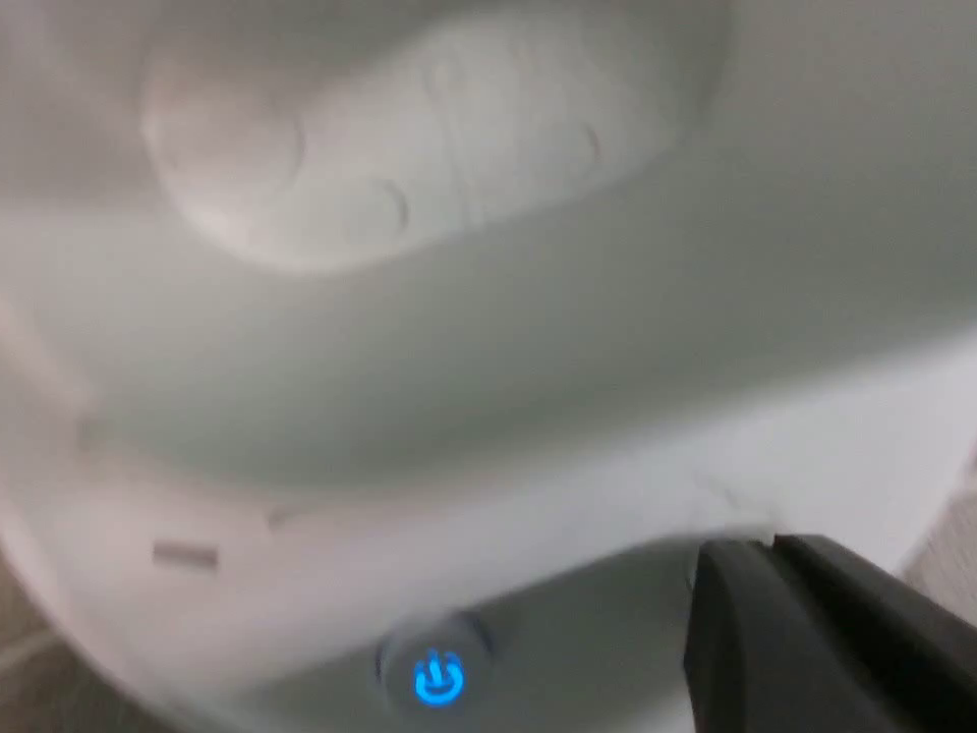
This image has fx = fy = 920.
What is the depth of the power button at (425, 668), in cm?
12.3
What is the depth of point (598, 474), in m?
0.117
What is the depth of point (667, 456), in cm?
11.7
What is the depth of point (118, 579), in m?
0.113
